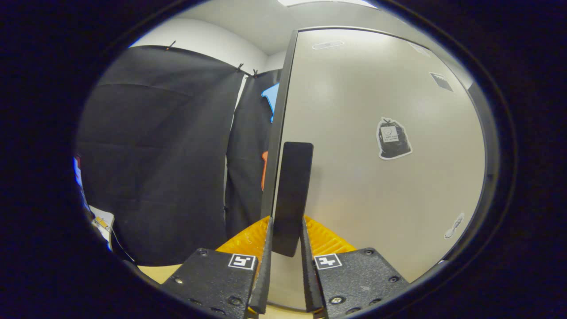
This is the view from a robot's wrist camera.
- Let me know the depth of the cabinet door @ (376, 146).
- Approx. 13.8 centimeters
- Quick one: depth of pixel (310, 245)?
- Approx. 8.4 centimeters
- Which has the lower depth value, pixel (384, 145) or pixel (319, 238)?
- Pixel (319, 238)
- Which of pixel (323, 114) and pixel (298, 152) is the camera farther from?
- Pixel (323, 114)
